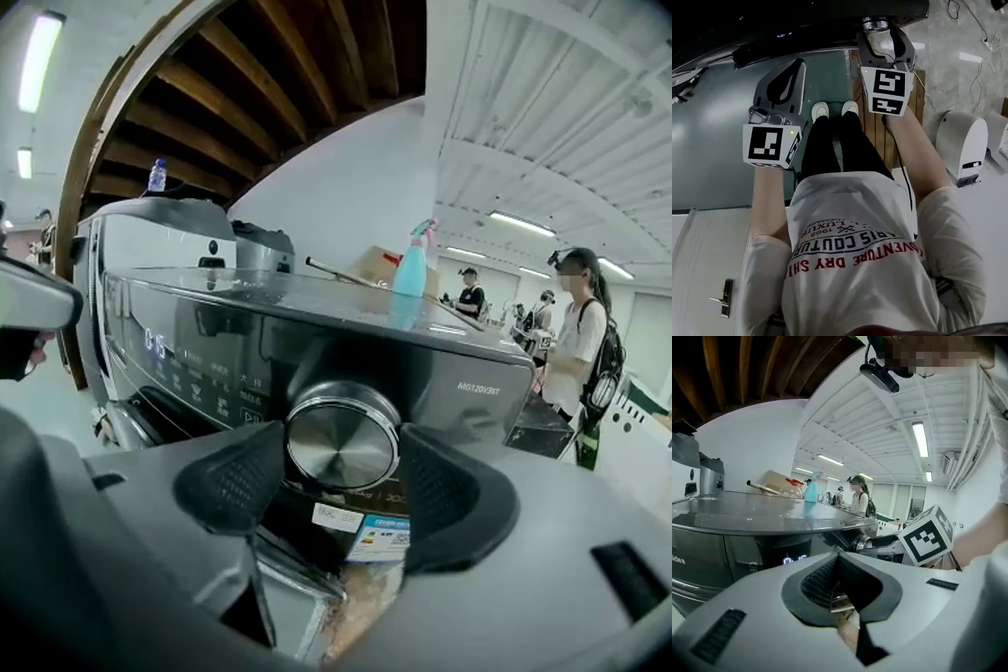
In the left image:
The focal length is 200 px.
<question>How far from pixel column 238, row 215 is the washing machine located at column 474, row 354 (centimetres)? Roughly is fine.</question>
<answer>~212 centimetres</answer>
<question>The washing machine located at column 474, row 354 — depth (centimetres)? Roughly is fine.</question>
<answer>~9 centimetres</answer>
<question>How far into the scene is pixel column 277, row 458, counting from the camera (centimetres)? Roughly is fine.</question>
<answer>~8 centimetres</answer>
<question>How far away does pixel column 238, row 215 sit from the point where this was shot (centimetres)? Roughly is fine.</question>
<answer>~159 centimetres</answer>
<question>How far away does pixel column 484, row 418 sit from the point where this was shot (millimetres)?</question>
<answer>~93 millimetres</answer>
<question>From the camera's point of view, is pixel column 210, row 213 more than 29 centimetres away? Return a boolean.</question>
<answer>true</answer>
